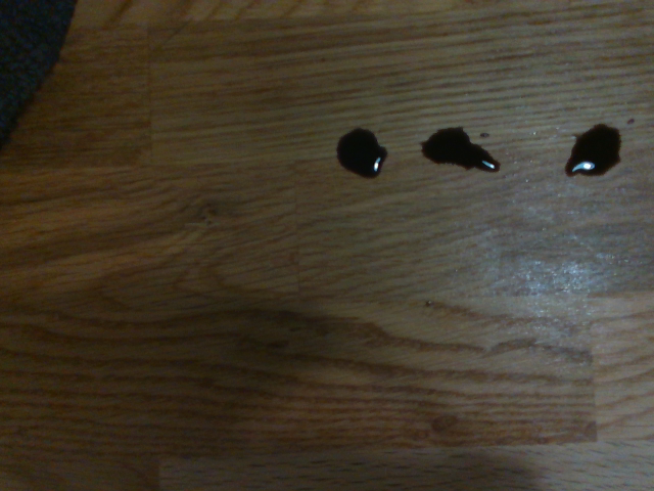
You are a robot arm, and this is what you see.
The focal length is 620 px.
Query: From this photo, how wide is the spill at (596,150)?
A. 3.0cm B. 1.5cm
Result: B. 1.5cm
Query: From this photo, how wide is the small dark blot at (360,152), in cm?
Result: 1.7cm
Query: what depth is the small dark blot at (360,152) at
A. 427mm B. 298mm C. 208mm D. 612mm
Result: C. 208mm
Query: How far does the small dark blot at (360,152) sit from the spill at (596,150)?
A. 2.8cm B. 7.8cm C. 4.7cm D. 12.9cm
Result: B. 7.8cm
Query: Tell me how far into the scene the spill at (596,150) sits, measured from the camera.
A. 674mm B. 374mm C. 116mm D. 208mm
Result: D. 208mm
